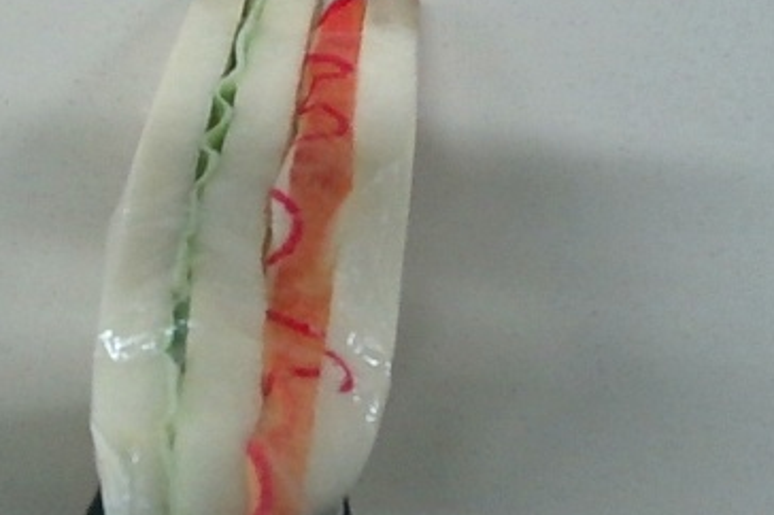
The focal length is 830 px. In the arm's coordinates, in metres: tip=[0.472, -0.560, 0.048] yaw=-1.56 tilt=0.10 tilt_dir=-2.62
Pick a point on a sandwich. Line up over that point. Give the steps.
Sandwich: pixel (258, 316)
Spot straight below the gripper: (233, 483)
Gap right in the picture ≈ 0.006 m
Gap up in the picture ≈ 0.049 m
Picture right, in the arm's axes = (cos(yaw), sin(yaw)) = (cos(-1.56), sin(-1.56)) = (0.011, -1.000)
Picture up, in the arm's axes = (-sin(yaw), cos(yaw)) = (1.000, 0.011)
Move = gap right · picture right + gap up · picture up = 0.006 · (0.011, -1.000) + 0.049 · (1.000, 0.011) = (0.049, -0.005) m
Target = tip + move = (0.472, -0.560) + (0.049, -0.005) = (0.521, -0.565) m
Length of the move = √(0.049² + (-0.005)²) = 0.049 m
Already lined up (within 0.02 m)? 0.049 ≥ 0.02, so no
